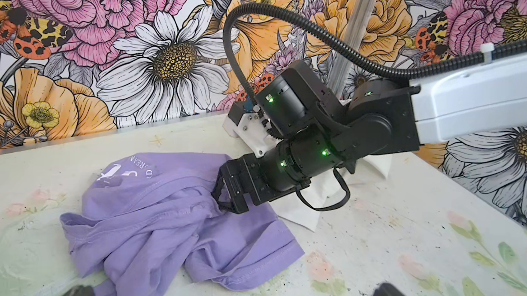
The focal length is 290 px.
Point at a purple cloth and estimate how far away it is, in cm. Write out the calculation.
Position in the image: (150, 225)
Edge pixels: (158, 153), (195, 281)
Size in the image = √((195 − 158)² + (281 − 153)²) = 133 px
Real size ≈ 20.0 cm
Distance = focal length × real size / size in the image = 290 × 20.0 / 133 = 43.6 cm
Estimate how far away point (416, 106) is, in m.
0.266
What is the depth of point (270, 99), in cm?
32.7
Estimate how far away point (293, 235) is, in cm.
44.5
